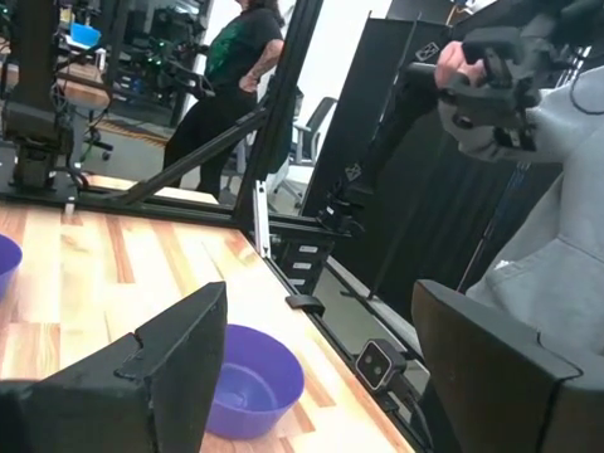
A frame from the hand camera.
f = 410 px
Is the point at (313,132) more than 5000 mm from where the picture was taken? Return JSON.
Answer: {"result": false}
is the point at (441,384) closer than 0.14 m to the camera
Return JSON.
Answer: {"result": true}
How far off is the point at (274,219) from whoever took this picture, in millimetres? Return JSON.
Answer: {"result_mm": 916}
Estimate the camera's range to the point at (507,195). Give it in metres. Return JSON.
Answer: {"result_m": 2.258}
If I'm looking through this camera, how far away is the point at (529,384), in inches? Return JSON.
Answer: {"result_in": 2.5}
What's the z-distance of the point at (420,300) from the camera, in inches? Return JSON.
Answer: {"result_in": 4.1}
